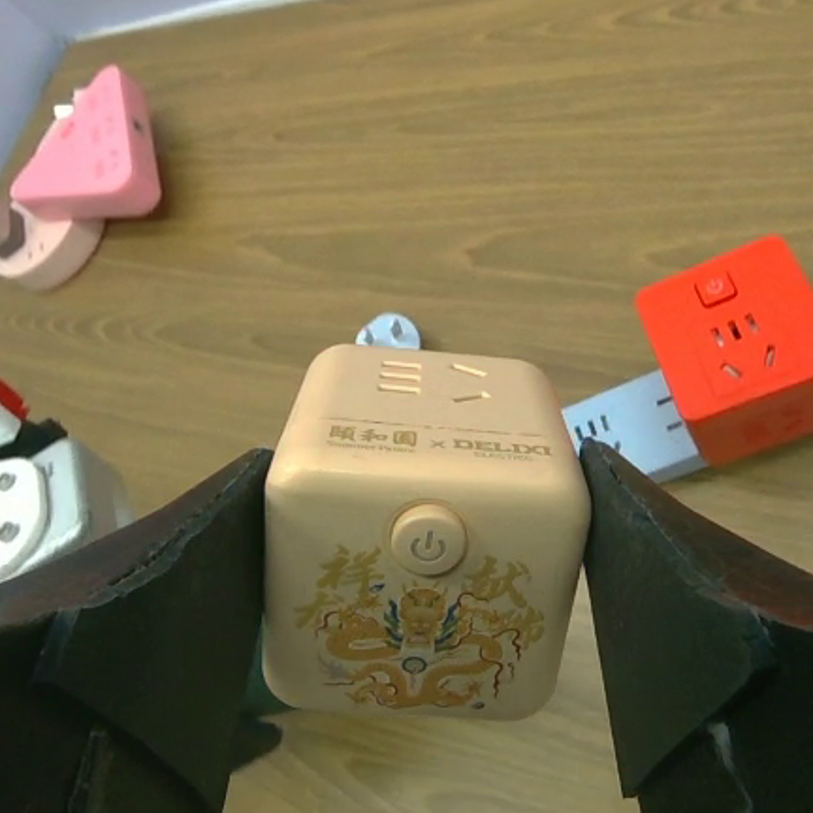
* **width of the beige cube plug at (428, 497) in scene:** 5.4cm
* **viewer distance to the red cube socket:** 26.4cm
